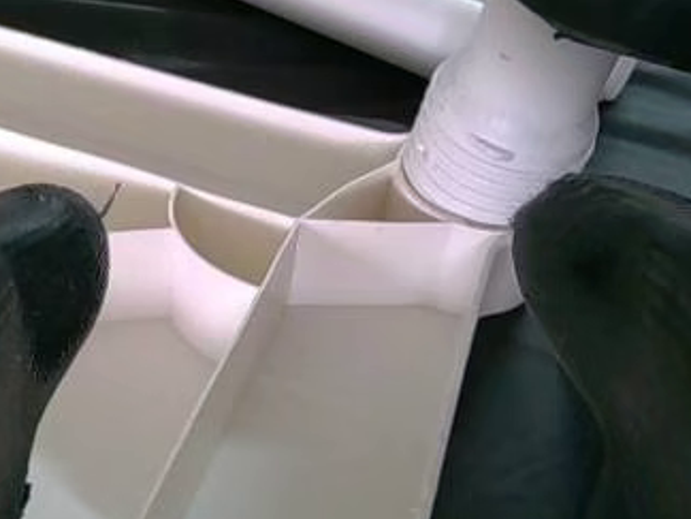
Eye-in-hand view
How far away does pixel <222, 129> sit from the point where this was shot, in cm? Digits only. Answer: 27.2
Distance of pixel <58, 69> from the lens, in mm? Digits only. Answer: 277
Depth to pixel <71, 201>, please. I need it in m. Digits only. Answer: 0.089
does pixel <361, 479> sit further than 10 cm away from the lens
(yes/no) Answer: Yes
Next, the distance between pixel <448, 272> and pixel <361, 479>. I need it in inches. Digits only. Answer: 2.5
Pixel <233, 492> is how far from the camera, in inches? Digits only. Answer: 7.3
